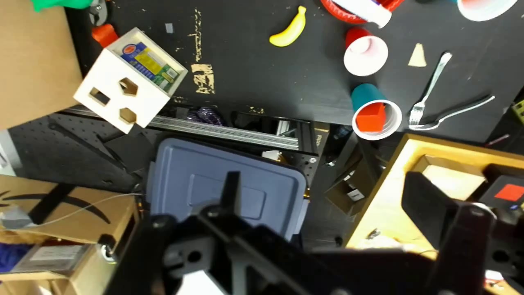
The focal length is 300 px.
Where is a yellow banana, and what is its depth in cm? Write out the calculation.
Pixel: (283, 39)
Opposite edges: (275, 45), (304, 15)
Apparent size = sqrt((304 - 275)**2 + (45 - 15)**2) = 42 px
Real size ~ 8.3 cm
Depth = focal length * real size / apparent size = 300 * 8.3 / 42 = 59.3 cm
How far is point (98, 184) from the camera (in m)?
0.876
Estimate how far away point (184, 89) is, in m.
0.748
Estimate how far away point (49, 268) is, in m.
0.663
